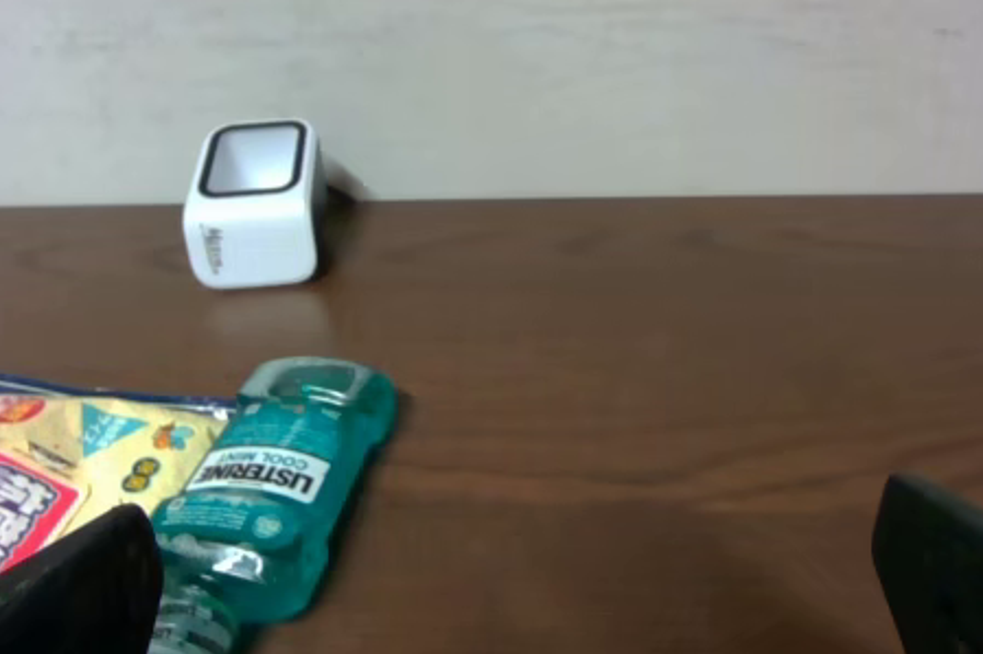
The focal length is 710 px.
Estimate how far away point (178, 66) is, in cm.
58.1
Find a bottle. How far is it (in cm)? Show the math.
Location: (244, 530)
Edges: (180, 493), (327, 561)
Apparent size = sqrt((327 - 180)**2 + (561 - 493)**2) = 162 px
True size ~ 6.3 cm
Distance = focal length * true size / apparent size = 710 * 6.3 / 162 = 27.6 cm
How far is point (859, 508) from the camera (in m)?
0.309
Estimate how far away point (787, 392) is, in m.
0.379
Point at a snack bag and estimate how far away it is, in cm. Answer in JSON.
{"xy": [53, 460], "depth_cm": 29.9}
